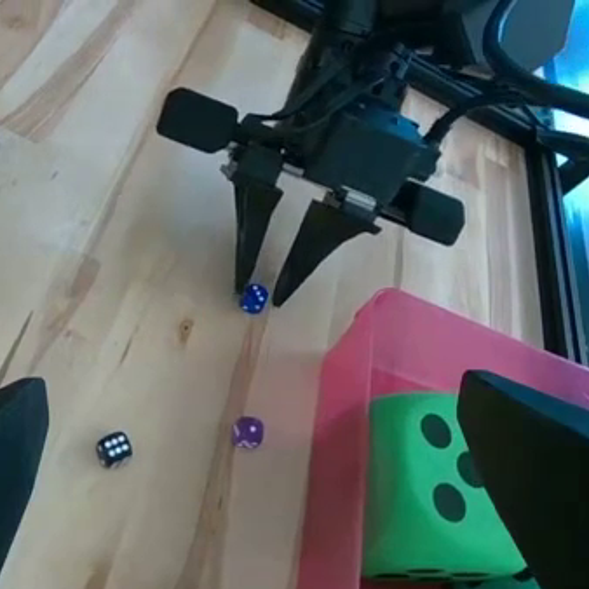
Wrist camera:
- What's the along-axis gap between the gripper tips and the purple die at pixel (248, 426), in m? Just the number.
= 0.174
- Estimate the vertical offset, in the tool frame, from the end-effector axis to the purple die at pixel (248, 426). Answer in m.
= 0.111 down
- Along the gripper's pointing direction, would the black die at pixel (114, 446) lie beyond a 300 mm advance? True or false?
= False
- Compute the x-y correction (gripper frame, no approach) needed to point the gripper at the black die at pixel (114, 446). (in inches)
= 2.3 to the left, 4.1 down
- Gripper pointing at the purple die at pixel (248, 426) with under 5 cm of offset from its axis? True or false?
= False
